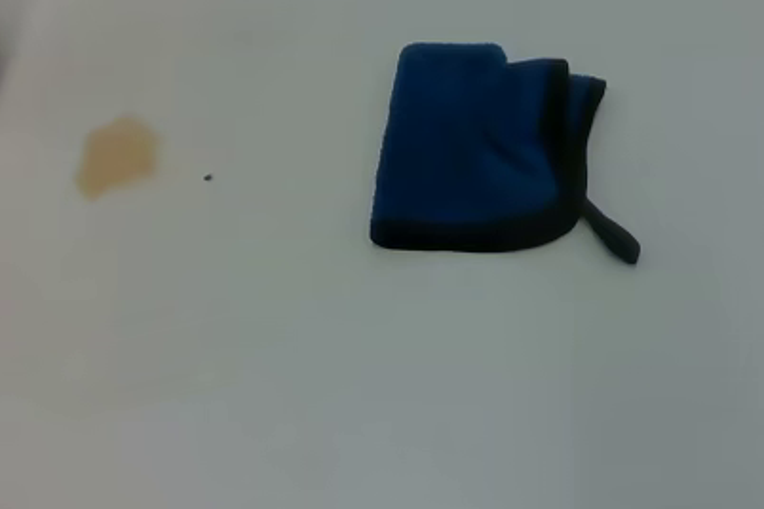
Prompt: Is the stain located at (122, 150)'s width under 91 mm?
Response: yes

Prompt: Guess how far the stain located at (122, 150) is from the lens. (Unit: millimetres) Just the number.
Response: 605

